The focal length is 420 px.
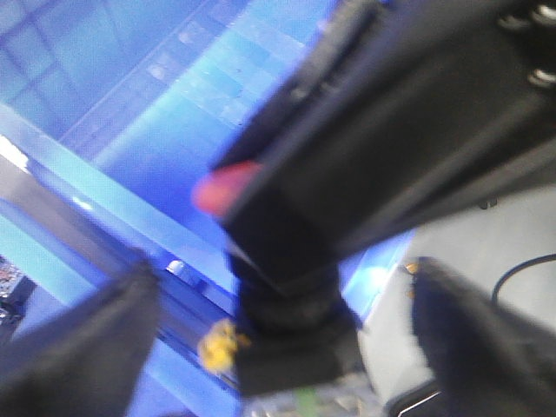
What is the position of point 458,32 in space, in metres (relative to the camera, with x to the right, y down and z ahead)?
(0.028, -0.025, 0.068)

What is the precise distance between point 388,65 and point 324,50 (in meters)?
0.041

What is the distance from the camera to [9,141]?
9.86 inches

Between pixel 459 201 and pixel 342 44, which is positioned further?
pixel 342 44

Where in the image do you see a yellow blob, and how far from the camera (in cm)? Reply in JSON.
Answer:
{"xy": [221, 343], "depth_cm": 16.1}

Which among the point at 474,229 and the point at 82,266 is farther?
the point at 474,229

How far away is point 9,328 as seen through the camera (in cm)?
34.4

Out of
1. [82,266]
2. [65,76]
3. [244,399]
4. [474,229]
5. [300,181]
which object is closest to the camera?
[300,181]

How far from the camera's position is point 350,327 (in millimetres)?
97

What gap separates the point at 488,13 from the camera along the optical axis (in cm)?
6.7

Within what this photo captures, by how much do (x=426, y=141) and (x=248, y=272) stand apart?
0.048 metres

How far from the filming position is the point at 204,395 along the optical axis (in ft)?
0.671

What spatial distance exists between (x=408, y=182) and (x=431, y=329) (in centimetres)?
4.2

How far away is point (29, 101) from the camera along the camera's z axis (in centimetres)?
35.9

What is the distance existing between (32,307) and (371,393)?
0.321 meters

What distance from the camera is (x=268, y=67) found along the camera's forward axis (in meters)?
0.484

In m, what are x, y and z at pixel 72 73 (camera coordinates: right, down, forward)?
(-0.184, -0.103, 0.383)

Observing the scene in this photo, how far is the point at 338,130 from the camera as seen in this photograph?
71mm
